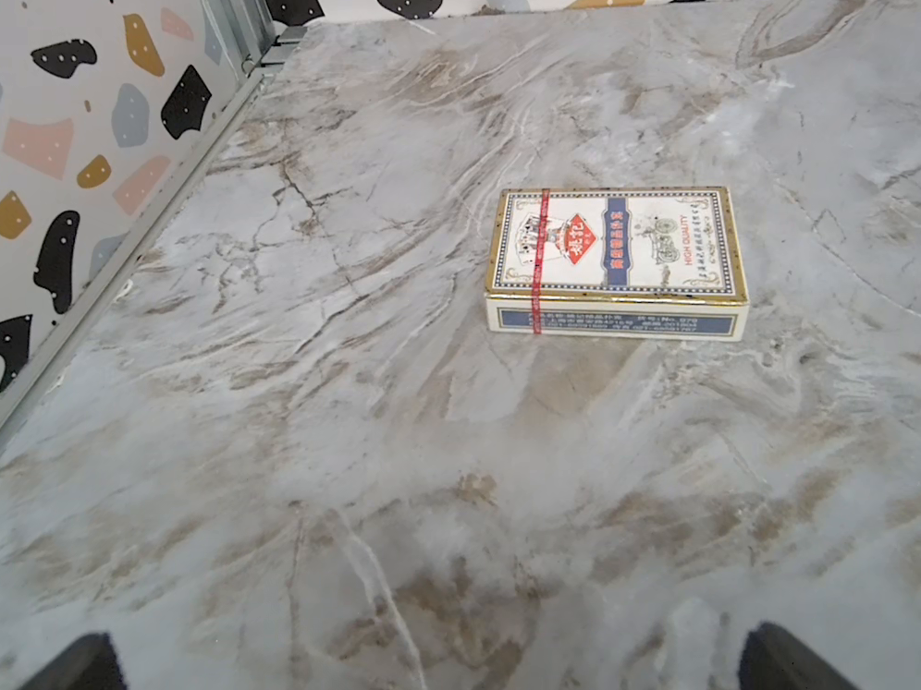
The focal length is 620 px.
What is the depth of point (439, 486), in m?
0.199
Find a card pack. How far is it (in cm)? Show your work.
Position in the image: (614, 255)
Opposite edges: (491, 259), (740, 263)
Size in pixels = √((740 - 491)² + (263 - 259)²) = 249 px
Actual size ≈ 8.6 cm
Depth = focal length · actual size / size in pixels = 620 · 8.6 / 249 = 21.4 cm
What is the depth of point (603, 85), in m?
0.334
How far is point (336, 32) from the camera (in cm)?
44.2
